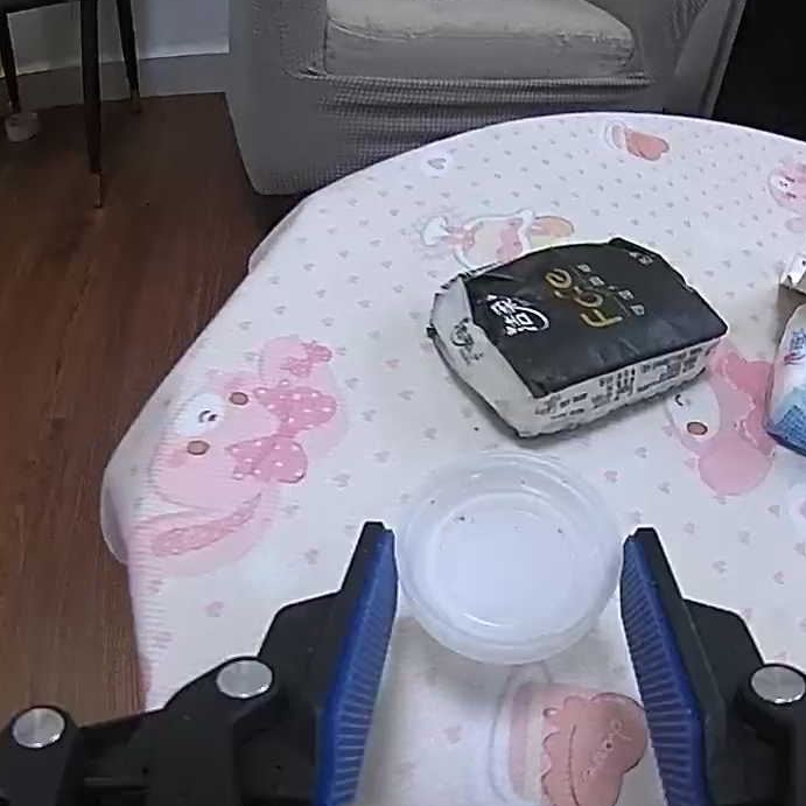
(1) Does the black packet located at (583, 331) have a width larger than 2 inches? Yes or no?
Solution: yes
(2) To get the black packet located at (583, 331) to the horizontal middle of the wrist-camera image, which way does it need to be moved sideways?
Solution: left
